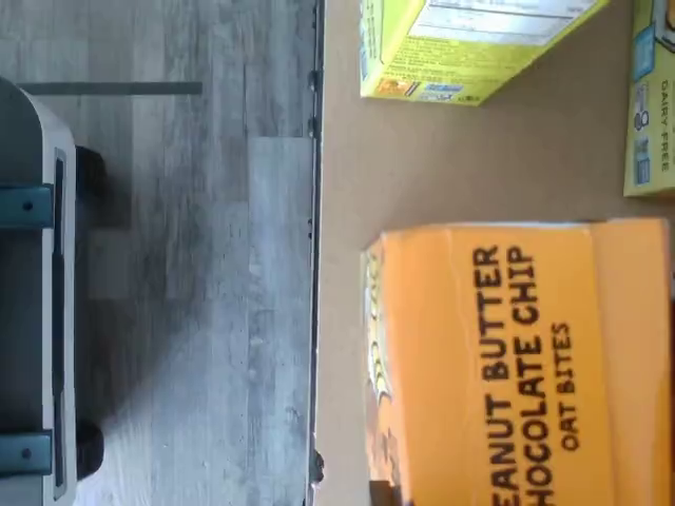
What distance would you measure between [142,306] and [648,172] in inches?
33.23

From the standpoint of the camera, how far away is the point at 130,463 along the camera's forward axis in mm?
960

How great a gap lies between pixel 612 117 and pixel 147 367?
84.1 cm

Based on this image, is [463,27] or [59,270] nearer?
[463,27]

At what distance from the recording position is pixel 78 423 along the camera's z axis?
854mm

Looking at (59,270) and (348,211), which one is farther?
(59,270)

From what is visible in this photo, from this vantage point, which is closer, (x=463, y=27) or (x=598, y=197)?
(x=463, y=27)

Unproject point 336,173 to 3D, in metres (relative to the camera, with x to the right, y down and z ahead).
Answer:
(-0.004, -0.037, 0.258)

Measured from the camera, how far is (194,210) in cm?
97.5

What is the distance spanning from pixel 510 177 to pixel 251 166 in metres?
0.76

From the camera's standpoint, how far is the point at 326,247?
0.26 m

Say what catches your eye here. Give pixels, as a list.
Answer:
- black rail [316, 211]

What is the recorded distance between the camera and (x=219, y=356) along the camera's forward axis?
972 mm

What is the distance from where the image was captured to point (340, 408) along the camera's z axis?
10.09 inches

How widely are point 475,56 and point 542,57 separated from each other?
0.08 m

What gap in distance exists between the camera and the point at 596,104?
10.38 inches

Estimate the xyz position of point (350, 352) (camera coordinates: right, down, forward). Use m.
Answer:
(0.002, 0.036, 0.257)

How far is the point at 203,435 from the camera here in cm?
96.7
